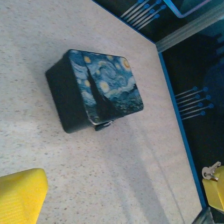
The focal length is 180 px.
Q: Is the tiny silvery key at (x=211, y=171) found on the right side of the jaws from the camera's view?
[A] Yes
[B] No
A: A
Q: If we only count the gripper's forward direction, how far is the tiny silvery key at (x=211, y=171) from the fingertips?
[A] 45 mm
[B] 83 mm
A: B
